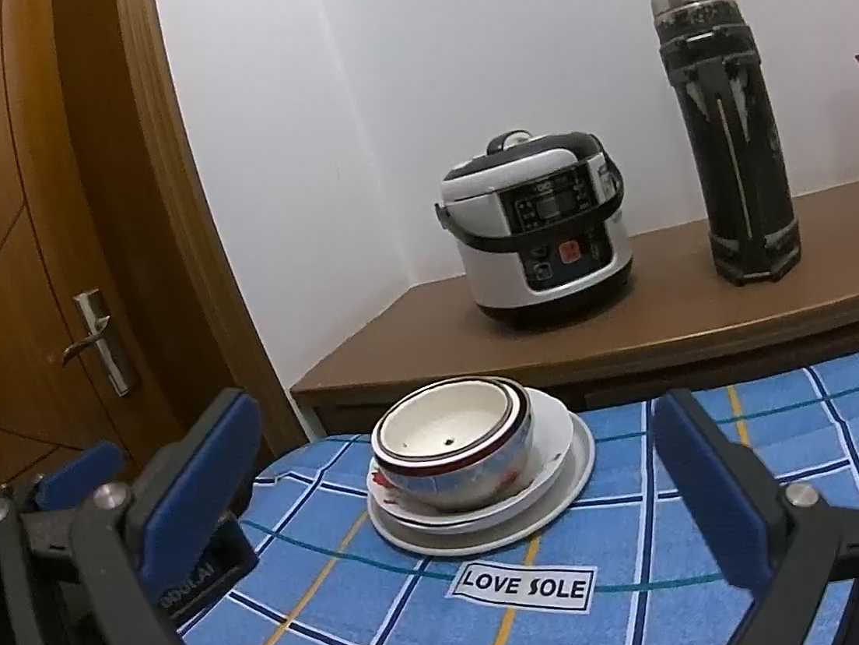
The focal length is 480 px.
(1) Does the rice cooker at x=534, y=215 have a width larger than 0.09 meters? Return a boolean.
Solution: True
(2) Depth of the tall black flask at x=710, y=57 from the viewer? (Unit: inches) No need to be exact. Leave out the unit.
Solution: 16
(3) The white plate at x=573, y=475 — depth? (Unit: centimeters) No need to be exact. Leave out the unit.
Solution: 34
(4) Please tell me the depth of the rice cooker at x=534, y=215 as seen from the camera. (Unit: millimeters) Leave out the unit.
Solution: 503
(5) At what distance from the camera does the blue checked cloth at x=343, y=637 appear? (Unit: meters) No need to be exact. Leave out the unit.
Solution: 0.24
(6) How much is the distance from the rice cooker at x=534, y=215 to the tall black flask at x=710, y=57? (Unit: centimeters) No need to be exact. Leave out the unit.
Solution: 25
